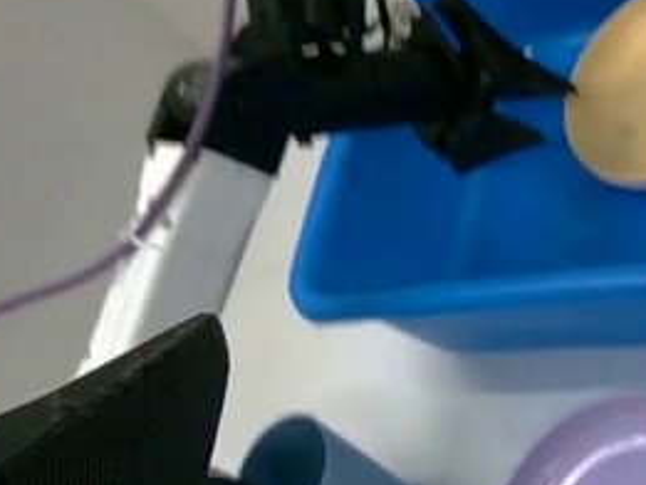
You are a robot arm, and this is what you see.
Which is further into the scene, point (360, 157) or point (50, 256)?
Point (50, 256)

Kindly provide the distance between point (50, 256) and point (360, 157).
About 367 millimeters

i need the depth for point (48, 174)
About 991 millimeters

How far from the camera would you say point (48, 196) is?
About 989 millimeters

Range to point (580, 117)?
About 766 millimeters

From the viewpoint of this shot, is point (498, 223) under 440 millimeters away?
No

